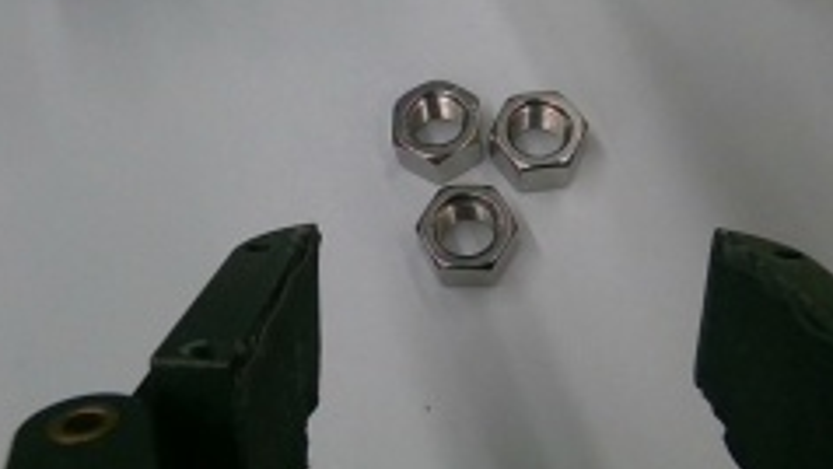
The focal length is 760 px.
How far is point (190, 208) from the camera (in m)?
0.20
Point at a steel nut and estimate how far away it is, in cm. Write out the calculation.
Location: (537, 138)
Edges: (539, 92), (539, 190)
Apparent span = 190 − 92 = 98 px
True span ≈ 2.4 cm
Depth = focal length × true span ÷ apparent span = 760 × 2.4 ÷ 98 = 18.6 cm
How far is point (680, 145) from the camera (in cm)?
18.9
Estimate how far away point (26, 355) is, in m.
0.18
